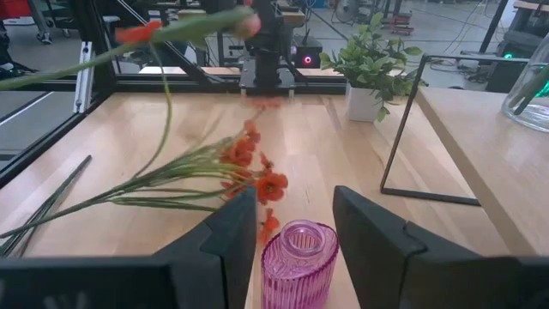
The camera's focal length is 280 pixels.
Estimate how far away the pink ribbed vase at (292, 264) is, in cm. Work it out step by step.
Actual size ~ 5.4 cm
Edge pixels: (262, 264), (334, 264)
Size in the image = 334 - 262 = 72 px
Distance = focal length * actual size / size in the image = 280 * 5.4 / 72 = 21.0 cm
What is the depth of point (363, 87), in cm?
48.4
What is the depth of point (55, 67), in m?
2.87
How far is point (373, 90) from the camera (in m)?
0.48
